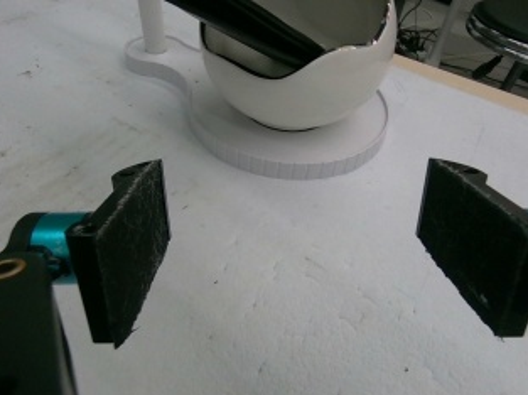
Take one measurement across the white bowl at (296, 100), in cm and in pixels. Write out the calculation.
Actual span ≈ 12.0 cm
Opposite edges: (204, 64), (388, 64)
Apparent span = 388 - 204 = 184 px
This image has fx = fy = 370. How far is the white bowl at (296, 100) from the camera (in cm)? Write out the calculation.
Distance = focal length × actual span / apparent span = 370 × 12.0 / 184 = 24.1 cm
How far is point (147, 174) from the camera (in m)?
0.10
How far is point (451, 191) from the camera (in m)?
0.10
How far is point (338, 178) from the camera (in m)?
0.27
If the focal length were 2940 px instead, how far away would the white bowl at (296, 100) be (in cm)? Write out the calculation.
Distance = focal length × actual span / apparent span = 2940 × 12.0 / 184 = 191.7 cm
